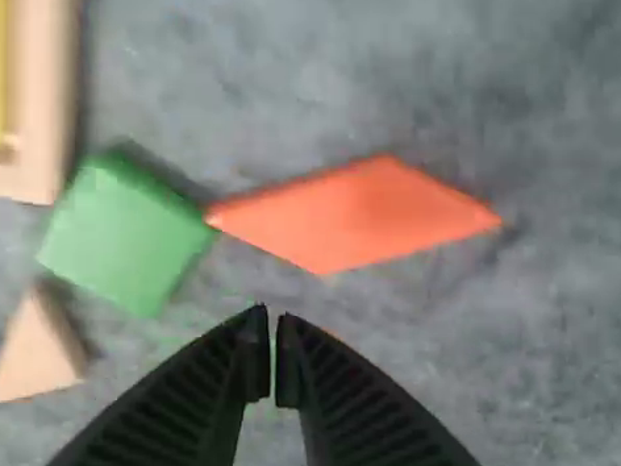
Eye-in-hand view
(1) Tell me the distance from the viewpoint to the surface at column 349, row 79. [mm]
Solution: 148 mm
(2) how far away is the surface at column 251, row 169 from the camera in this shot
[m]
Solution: 0.159 m
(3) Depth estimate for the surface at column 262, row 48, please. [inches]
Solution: 5.7 in
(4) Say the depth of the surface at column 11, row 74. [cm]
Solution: 14.2 cm
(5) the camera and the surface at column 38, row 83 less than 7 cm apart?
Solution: No
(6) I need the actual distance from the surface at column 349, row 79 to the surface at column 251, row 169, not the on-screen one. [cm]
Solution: 3.5 cm
